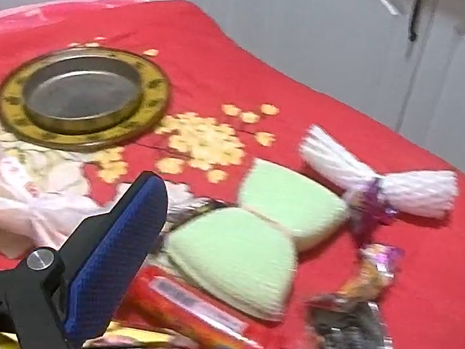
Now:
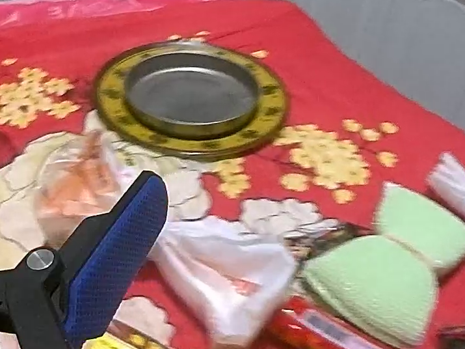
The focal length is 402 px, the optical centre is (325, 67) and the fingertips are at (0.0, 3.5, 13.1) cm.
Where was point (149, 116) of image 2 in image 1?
[42, 117]
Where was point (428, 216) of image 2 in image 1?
[293, 188]
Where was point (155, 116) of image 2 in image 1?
[47, 115]
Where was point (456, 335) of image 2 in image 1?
[314, 303]
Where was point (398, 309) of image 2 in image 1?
[252, 277]
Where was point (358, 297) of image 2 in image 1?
[213, 266]
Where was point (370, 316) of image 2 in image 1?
[224, 284]
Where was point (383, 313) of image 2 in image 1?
[237, 282]
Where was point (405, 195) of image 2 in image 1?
[273, 170]
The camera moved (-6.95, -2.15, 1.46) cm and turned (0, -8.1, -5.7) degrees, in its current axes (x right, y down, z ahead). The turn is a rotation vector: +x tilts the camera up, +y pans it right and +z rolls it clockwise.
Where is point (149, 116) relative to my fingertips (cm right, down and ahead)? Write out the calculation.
Match in image 1: (42, 117)
Lens distortion: too large to triangulate
Depth ≈ 32.3 cm
Right of the camera ≈ -15.3 cm
Down from the camera ≈ 4.3 cm
Offset = (right, down, depth) - fingertips = (-15.3, 4.3, 32.3) - (0.0, 3.5, 13.1) = (-15.3, 0.8, 19.2) cm
If I closed now, would that point be between the fingertips? no
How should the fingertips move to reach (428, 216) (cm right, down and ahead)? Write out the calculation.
Match in image 1: (293, 188)
Lens distortion: too large to triangulate
Depth ≈ 27.8 cm
Right of the camera ≈ 7.7 cm
Down from the camera ≈ 11.1 cm
Offset = (right, down, depth) - fingertips = (7.7, 11.1, 27.8) - (0.0, 3.5, 13.1) = (7.7, 7.6, 14.7) cm
If I closed now, would that point be between the fingertips? no
